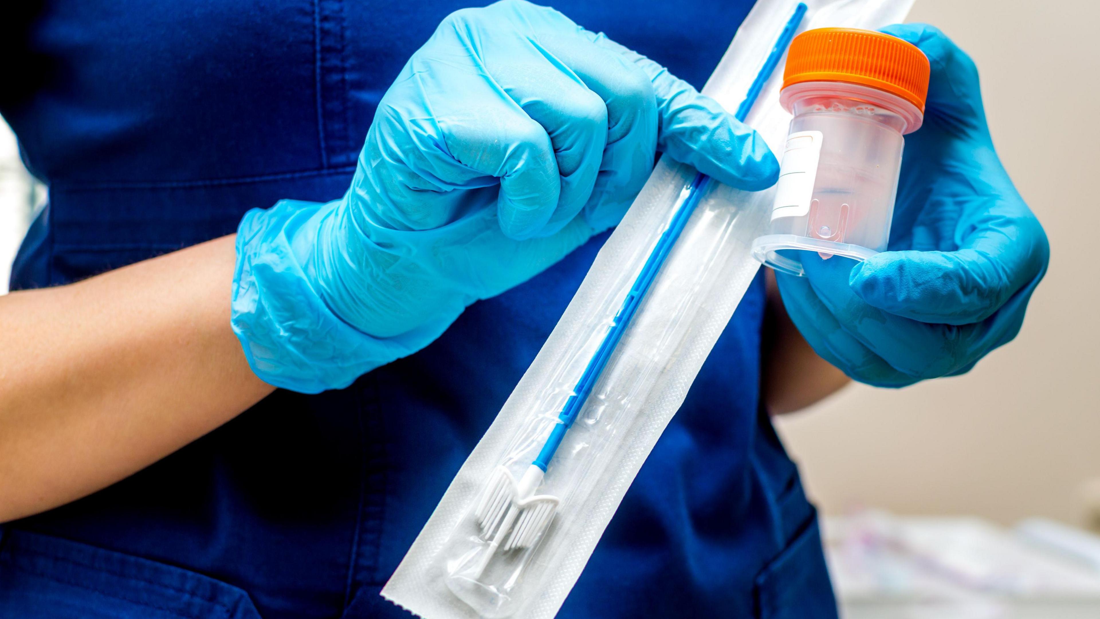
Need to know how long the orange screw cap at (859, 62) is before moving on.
about 4.1 centimetres
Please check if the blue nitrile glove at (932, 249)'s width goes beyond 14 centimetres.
no
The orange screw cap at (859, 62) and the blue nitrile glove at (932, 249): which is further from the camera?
the blue nitrile glove
